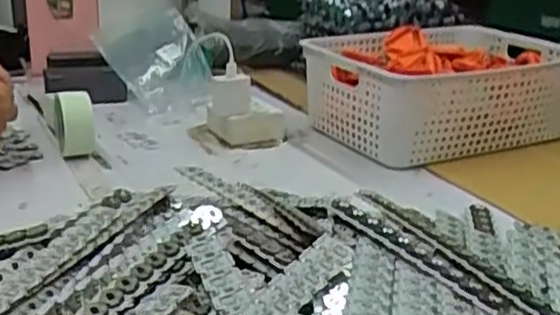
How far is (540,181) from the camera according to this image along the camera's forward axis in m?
0.967

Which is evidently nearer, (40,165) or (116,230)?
(116,230)

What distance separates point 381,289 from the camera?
0.514 metres

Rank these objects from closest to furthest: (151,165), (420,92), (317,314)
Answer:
(317,314)
(420,92)
(151,165)

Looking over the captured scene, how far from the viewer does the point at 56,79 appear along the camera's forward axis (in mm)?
1159

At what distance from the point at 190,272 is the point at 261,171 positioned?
37.5 cm

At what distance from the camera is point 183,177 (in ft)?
2.393

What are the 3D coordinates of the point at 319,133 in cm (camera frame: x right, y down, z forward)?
(5.6, -3.5, 105.0)

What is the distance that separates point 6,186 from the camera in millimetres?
820

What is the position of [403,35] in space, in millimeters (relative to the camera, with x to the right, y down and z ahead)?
(181, -179, 1077)

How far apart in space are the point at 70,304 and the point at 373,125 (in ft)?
1.697

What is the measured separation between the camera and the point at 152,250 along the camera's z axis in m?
0.566

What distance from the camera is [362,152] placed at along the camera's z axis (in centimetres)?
97.3

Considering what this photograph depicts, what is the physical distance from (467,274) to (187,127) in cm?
62.1

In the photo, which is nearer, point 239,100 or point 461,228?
point 461,228

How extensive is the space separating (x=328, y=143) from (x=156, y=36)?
0.325m

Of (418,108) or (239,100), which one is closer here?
(418,108)

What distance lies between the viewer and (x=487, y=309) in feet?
1.630

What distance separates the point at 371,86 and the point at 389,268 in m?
0.397

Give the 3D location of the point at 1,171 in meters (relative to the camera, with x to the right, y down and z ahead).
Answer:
(-0.344, 0.017, 0.882)

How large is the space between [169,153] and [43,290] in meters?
0.456

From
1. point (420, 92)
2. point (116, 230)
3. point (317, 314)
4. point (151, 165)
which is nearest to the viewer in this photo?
point (317, 314)

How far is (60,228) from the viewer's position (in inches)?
25.08
